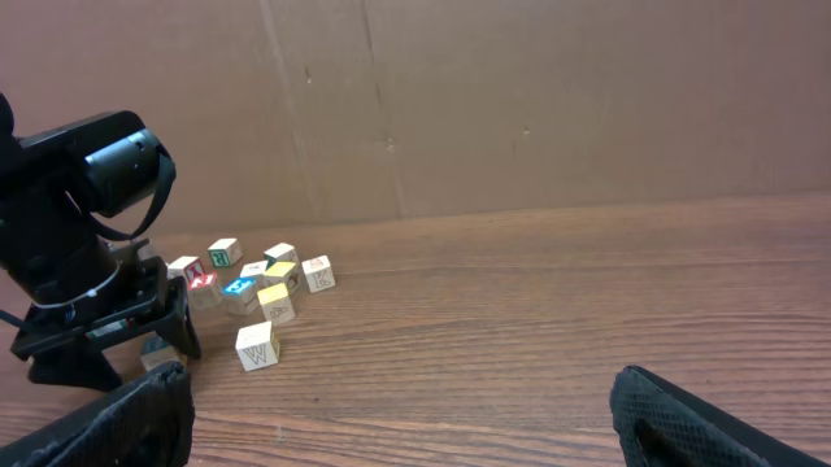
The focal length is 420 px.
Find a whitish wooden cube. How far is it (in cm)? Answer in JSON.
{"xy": [257, 344], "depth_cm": 37.9}
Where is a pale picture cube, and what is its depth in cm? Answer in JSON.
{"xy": [226, 248], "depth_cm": 58.6}
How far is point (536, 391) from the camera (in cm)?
31.7
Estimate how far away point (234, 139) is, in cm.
66.4
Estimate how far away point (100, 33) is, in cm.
63.4
